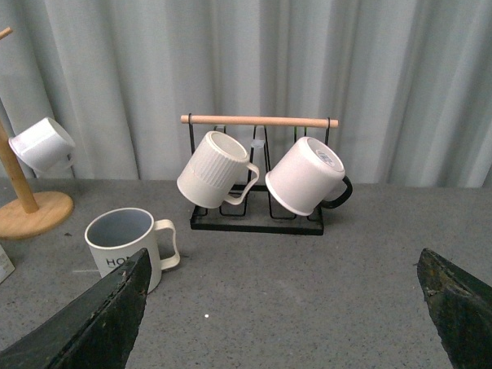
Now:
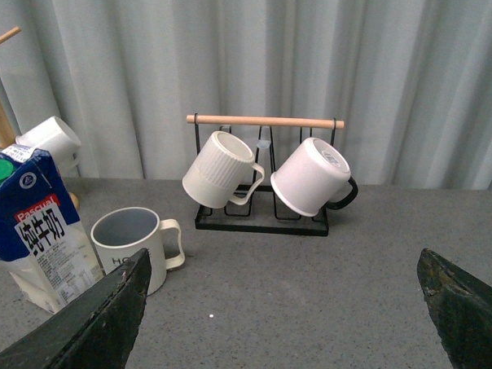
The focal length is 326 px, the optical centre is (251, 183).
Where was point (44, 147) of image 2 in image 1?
[38, 148]
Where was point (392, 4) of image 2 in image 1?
[385, 3]
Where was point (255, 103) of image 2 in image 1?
[249, 103]
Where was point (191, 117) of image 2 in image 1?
[185, 117]
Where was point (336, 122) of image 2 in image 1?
[330, 121]
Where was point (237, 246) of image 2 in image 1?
[232, 246]
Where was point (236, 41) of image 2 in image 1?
[230, 41]
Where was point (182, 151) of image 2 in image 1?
[176, 152]
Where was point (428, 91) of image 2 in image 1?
[421, 90]
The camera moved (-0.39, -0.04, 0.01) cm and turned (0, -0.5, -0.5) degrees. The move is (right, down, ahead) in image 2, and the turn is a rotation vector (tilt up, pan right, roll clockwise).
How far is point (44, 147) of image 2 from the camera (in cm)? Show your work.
In image 1: (38, 148)
Lens distortion: small
Corrected for the turn = (38, 148) rotated by (0, 0.5, 0.5) degrees = (42, 146)
Disparity in x = 42 - 44 = -2 px, too small to triangulate
Depth ≈ 51.0 cm
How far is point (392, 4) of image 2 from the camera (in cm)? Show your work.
In image 1: (385, 3)
Lens distortion: small
Corrected for the turn = (385, 3) rotated by (0, 0.5, 0.5) degrees = (390, 4)
Disparity in x = 390 - 392 = -2 px, too small to triangulate
Depth ≈ 53.9 cm
